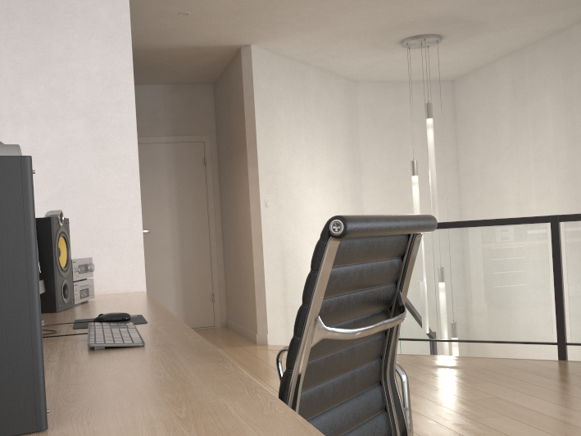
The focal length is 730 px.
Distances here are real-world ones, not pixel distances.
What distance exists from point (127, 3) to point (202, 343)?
7.48 ft

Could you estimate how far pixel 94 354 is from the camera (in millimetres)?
1427

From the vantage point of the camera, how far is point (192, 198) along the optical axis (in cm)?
796

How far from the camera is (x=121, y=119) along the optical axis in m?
3.30

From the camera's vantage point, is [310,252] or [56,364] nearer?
[56,364]

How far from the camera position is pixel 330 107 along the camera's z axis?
7.91m

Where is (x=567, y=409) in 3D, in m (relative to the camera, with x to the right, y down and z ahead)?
(1.41, 0.98, 3.77)

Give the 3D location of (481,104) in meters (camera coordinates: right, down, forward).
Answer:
(2.11, -1.26, 8.28)

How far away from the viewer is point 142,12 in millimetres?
5432

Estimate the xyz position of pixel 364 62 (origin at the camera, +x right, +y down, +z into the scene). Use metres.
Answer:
(0.75, -1.59, 7.59)

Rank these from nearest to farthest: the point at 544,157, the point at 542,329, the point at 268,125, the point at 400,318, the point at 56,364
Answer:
the point at 56,364 < the point at 400,318 < the point at 542,329 < the point at 268,125 < the point at 544,157

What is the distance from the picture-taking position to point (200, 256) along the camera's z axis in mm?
7958

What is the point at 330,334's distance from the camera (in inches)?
49.4

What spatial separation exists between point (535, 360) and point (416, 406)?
1578mm

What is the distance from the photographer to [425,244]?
5.60 meters

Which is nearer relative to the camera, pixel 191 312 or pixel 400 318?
pixel 400 318

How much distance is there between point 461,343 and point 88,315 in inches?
280

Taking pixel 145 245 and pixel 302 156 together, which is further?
pixel 145 245

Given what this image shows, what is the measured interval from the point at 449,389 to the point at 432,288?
133cm

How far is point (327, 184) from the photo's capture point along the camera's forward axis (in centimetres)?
772

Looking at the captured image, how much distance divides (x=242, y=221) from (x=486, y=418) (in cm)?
372

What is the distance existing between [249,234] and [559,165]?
2976mm

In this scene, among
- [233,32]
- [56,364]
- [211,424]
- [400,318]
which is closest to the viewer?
[211,424]
